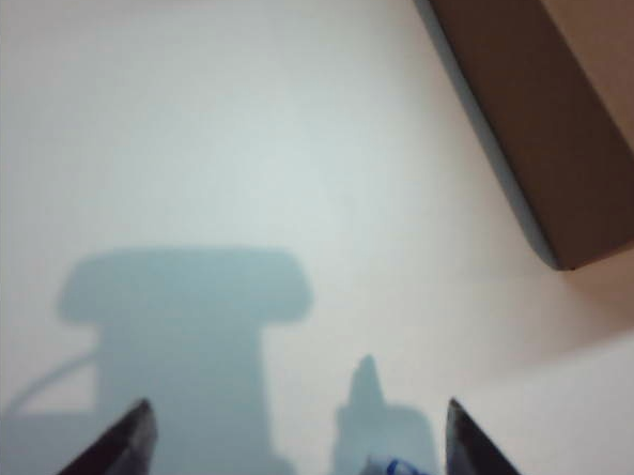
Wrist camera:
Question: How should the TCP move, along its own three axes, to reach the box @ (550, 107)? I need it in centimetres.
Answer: 7.6 cm to the right / 3.5 cm up / 9.4 cm forward.

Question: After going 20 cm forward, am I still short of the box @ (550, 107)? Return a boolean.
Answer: false

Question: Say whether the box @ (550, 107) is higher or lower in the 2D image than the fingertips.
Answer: Higher.

